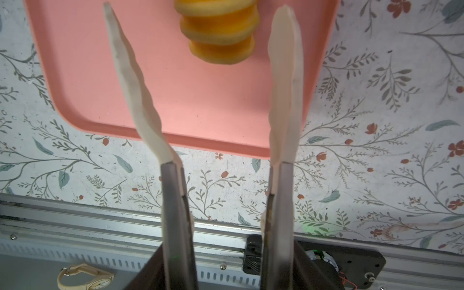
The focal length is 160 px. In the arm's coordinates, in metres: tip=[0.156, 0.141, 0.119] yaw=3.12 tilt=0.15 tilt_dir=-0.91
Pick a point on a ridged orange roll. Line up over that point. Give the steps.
Ridged orange roll: at (218, 32)
Going straight down, the gripper lands at: (236, 158)
Error right in the image ~ -0.012 m
Error up in the image ~ 0.108 m
Image right, in the arm's axes = (cos(yaw), sin(yaw)) = (cos(3.12), sin(3.12)) = (-1.000, 0.022)
Image up, in the arm's axes = (-sin(yaw), cos(yaw)) = (-0.022, -1.000)
Move = error right * image right + error up * image up = -0.012 * (-1.000, 0.022) + 0.108 * (-0.022, -1.000) = (0.010, -0.108) m
New position = tip + move = (0.156, 0.141) + (0.010, -0.108) = (0.166, 0.033) m
Length of the move = sqrt(0.010**2 + (-0.108)**2) = 0.108 m
Lined up already (within 0.02 m)? 0.108 >= 0.02, so no
